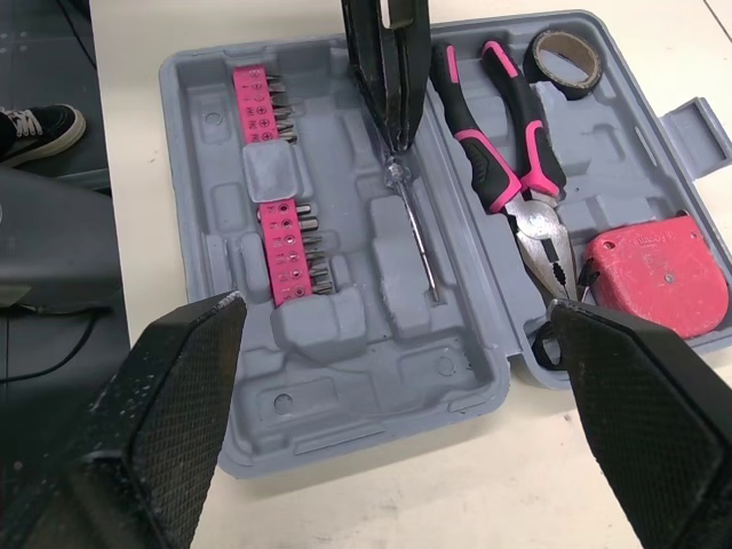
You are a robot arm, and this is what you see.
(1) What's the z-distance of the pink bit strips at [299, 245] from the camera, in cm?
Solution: 19.3 centimetres or so.
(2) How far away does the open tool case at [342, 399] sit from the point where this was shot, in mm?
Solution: About 178 millimetres.
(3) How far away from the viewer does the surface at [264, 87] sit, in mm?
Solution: 223 millimetres from the camera.
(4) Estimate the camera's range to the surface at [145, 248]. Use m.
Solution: Roughly 0.202 metres from the viewpoint.
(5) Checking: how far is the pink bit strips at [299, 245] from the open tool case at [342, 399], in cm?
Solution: That's roughly 6.7 centimetres.
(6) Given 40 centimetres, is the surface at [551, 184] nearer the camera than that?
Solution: Yes
